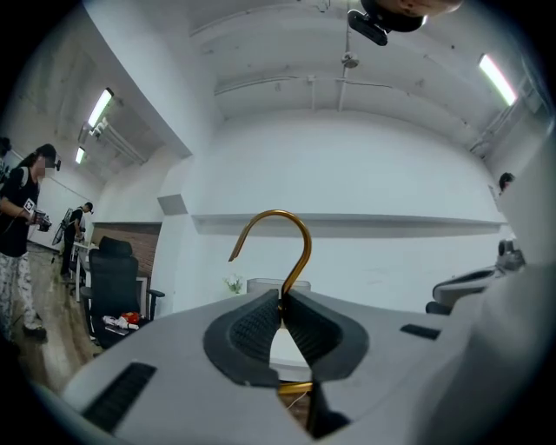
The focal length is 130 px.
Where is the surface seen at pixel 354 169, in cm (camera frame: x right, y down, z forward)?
(68.2, -48.2, 104.6)

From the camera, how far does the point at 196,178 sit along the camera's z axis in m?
1.220

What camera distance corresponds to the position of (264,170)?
118.2 cm

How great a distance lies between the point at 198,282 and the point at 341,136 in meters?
2.129

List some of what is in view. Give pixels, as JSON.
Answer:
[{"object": "gold hook", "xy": [307, 246]}]

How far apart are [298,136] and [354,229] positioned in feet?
3.747

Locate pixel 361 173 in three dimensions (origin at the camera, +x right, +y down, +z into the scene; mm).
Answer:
(734, -436, 1019)

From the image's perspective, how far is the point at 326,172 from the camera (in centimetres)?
107.3

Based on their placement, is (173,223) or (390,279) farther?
(173,223)

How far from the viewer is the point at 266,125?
1.473 m

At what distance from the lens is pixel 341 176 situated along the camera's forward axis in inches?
40.88

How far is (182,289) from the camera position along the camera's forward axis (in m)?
0.954

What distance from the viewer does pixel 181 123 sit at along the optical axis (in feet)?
3.216

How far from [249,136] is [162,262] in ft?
5.561

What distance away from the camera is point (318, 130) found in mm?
1295

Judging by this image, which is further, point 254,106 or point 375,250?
point 254,106

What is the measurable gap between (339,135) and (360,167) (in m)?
0.509

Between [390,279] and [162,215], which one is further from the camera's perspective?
[162,215]
